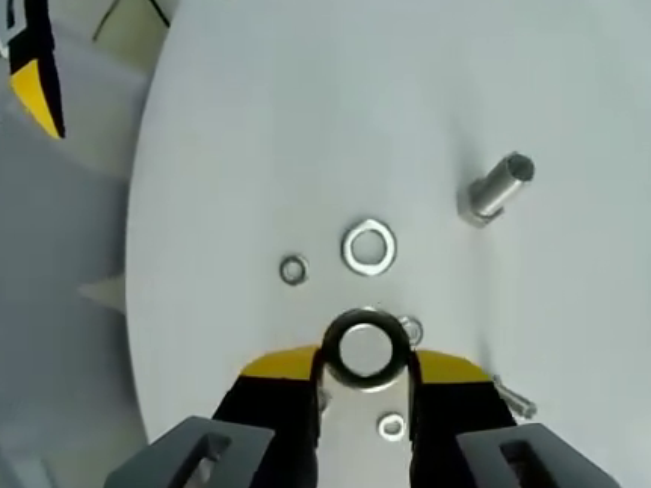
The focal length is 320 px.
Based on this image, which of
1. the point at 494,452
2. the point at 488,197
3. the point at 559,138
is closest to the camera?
the point at 494,452

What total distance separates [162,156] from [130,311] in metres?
0.126

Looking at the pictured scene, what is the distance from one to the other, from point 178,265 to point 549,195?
270 millimetres

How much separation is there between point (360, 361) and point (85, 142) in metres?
0.277

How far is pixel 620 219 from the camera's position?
175 millimetres

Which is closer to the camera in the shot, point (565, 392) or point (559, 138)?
point (565, 392)

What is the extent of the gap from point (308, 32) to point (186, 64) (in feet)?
0.395

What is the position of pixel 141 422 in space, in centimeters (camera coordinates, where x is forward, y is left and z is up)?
(19.7, 14.9, -14.5)

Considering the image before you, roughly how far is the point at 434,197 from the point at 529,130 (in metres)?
0.100

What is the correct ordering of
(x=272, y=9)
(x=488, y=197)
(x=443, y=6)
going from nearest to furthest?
1. (x=488, y=197)
2. (x=443, y=6)
3. (x=272, y=9)

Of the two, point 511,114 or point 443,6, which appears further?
point 443,6

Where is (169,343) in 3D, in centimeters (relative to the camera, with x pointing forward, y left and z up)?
(20.4, 11.2, -7.3)

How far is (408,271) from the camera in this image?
19.3 cm

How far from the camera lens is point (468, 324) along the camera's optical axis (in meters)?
0.182

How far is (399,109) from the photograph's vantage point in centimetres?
21.3

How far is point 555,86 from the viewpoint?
0.659ft

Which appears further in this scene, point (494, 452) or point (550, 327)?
point (550, 327)

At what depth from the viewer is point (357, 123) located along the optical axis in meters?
0.215

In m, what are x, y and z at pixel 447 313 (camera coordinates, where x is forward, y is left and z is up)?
(0.185, -0.074, -0.044)

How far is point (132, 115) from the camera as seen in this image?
9.82 inches

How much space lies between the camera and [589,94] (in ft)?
0.640

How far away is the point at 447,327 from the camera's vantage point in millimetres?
184

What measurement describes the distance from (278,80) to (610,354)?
13.41 inches
